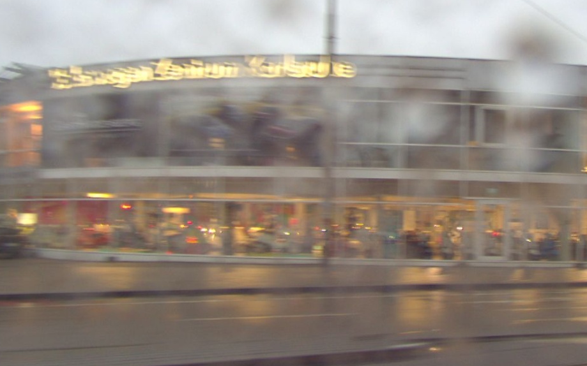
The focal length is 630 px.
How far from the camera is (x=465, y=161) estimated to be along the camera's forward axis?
22.0 metres

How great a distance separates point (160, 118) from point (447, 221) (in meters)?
11.0

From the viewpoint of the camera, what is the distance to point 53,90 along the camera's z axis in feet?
87.5

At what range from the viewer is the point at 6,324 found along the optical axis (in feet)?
31.6

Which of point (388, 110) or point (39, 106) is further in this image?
point (39, 106)

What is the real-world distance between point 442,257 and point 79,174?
586 inches

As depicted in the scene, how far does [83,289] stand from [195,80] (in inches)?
420

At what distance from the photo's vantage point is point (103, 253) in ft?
80.6

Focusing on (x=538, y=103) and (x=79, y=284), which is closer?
(x=79, y=284)

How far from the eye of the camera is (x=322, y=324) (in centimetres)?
2183

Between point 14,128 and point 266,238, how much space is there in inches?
624

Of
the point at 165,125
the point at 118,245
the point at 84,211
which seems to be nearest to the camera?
the point at 165,125

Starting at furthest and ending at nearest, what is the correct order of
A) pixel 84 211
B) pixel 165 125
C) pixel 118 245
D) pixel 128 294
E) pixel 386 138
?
1. pixel 84 211
2. pixel 118 245
3. pixel 165 125
4. pixel 386 138
5. pixel 128 294

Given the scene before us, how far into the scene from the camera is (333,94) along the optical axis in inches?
874

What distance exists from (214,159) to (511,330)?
16437mm

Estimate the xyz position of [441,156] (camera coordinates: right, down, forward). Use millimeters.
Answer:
(5281, -919, 22039)

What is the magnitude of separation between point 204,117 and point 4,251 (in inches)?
416

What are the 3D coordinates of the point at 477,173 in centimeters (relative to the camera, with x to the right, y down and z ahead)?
(657, -34, 2195)

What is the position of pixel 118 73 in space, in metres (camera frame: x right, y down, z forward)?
(-6.43, -3.91, 24.58)

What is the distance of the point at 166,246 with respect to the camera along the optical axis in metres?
25.2

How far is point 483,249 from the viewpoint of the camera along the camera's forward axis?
22.6m

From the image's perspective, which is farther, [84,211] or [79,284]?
[84,211]

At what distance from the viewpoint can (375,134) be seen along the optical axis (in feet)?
75.3
